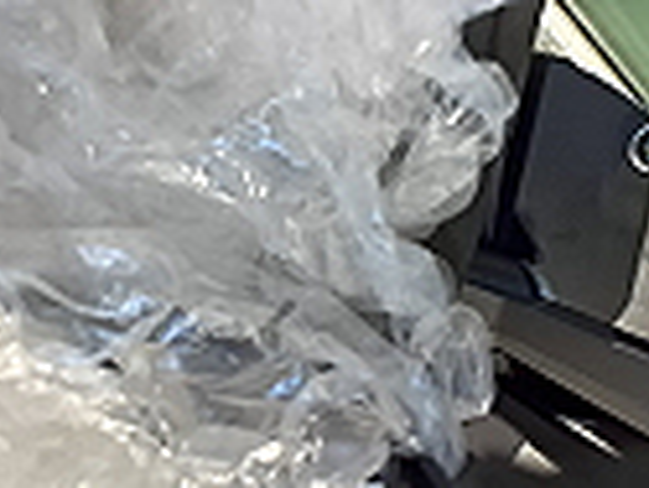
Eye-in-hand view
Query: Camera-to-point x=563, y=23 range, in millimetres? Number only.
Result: 845
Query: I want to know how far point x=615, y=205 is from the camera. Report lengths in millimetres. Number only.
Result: 578
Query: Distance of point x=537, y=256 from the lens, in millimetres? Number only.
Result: 543
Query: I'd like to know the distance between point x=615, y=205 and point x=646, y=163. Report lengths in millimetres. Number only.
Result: 67
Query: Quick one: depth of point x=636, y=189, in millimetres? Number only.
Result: 584
